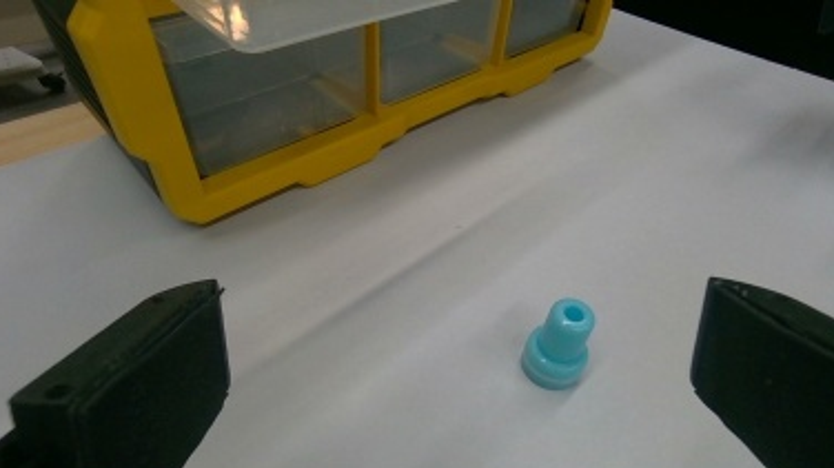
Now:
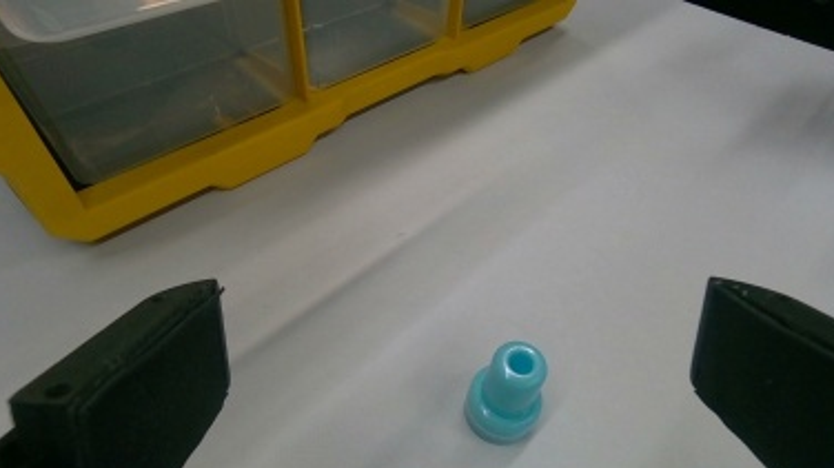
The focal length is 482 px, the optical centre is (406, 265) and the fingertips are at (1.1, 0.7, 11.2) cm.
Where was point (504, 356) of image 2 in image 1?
[559, 308]
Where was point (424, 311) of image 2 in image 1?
[482, 286]
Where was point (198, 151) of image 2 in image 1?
[289, 153]
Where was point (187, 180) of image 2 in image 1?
[280, 176]
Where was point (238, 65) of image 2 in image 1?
[314, 85]
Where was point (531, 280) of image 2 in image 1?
[572, 265]
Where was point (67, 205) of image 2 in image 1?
[192, 190]
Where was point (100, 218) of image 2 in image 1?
[214, 203]
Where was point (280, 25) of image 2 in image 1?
[359, 51]
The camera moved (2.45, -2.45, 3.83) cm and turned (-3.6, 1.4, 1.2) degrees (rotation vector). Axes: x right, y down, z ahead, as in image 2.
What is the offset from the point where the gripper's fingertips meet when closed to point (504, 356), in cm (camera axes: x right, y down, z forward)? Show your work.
Match in image 1: (559, 308)
Lens distortion: small
Corrected for the turn = (559, 308) rotated by (3.6, -1.4, -1.2) degrees = (546, 274)
Parallax in y = 274 - 356 = -82 px
Pixels from centre = 274 - 265 = 9 px
Depth = (focal length × move down - pixels from centre × move ahead) / parallax = (482 × (-2.45) - 9 × 3.83) / (-82) = (-1180.9 - 34.47) / (-82) = -1215.37 / (-82) = 14.8 cm
Right of the camera = (x - centre x) × depth / focal length = (504 - 406) × 14.8 / 482 = 3.0 cm
Down from the camera = (y - centre y) × depth / focal length = (356 - 265) × 14.8 / 482 = 2.8 cm
From the fingertips = (right, down, depth) - fingertips = (3.0, 2.8, 14.8) - (1.1, 0.7, 11.2) = (1.9, 2.1, 3.6) cm
Between the fingers? no
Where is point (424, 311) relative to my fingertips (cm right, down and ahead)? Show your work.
Match in image 1: (482, 286)
Lens distortion: small
Corrected for the turn = (482, 286) rotated by (3.6, -1.4, -1.2) degrees = (470, 254)
Parallax in y = 254 - 311 = -57 px
Pixels from centre = 254 - 265 = -11 px
Depth = (focal length × move down - pixels from centre × move ahead) / parallax = (482 × (-2.45) - (-11) × 3.83) / (-57) = (-1180.9 - (-42.13)) / (-57) = -1138.77 / (-57) = 20.0 cm
Right of the camera = (x - centre x) × depth / focal length = (424 - 406) × 20.0 / 482 = 0.7 cm
Down from the camera = (y - centre y) × depth / focal length = (311 - 265) × 20.0 / 482 = 1.9 cm
From the fingertips = (right, down, depth) - fingertips = (0.7, 1.9, 20.0) - (1.1, 0.7, 11.2) = (-0.4, 1.2, 8.8) cm
Between the fingers? no
